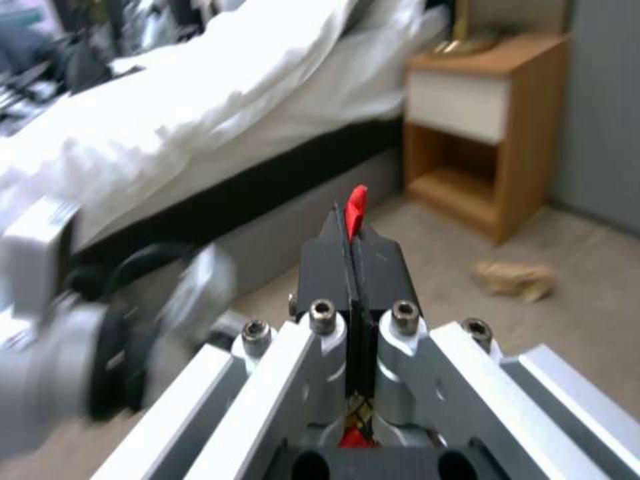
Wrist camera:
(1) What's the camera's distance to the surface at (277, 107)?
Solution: 95.8 cm.
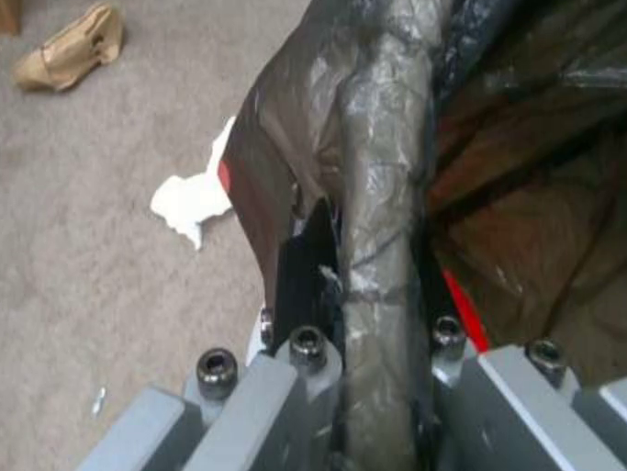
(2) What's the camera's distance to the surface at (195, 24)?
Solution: 86.9 cm.
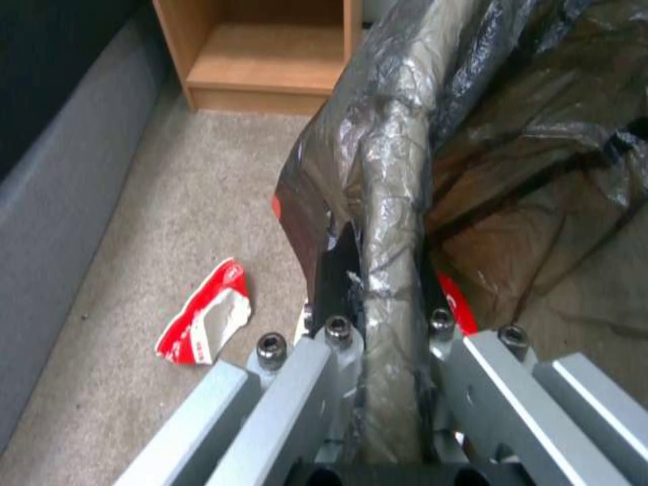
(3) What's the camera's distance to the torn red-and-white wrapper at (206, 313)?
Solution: 48.7 cm.
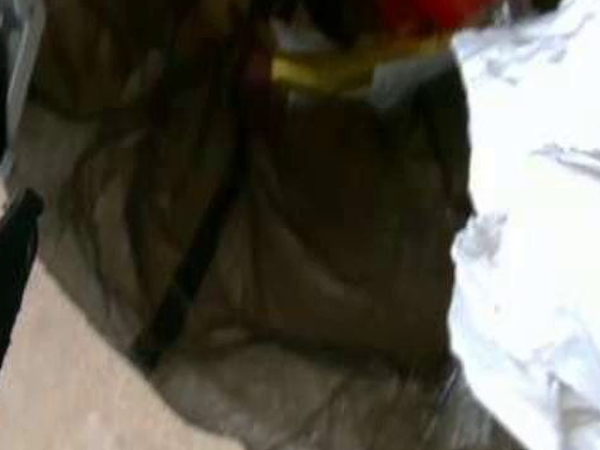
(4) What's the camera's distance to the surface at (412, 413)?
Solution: 24.0 cm.
